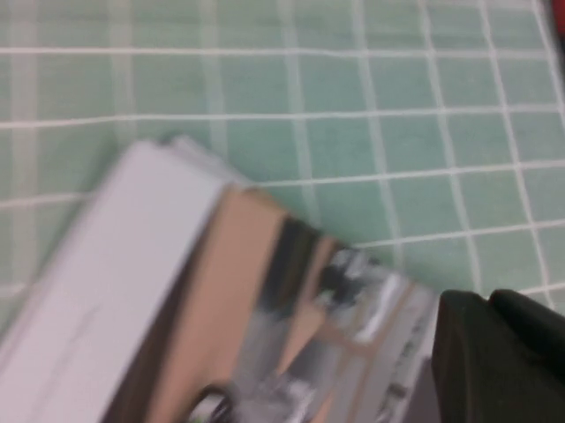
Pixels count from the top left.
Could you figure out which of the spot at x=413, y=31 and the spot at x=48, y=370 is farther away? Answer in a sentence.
From the camera's viewpoint, the farther of the spot at x=413, y=31 and the spot at x=48, y=370 is the spot at x=413, y=31.
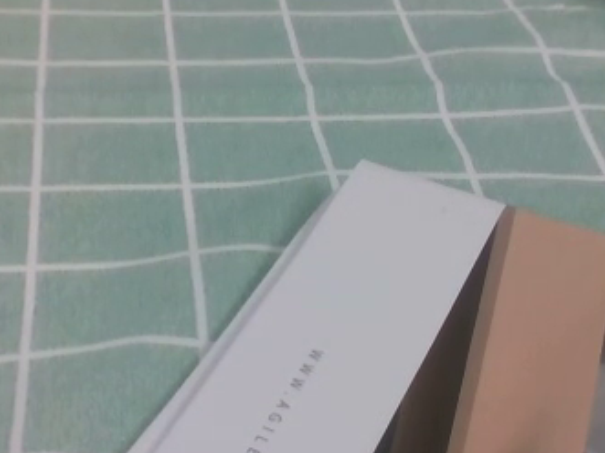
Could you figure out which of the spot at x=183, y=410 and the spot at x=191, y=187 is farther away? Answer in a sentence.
From the camera's viewpoint, the farther of the spot at x=183, y=410 and the spot at x=191, y=187 is the spot at x=191, y=187.
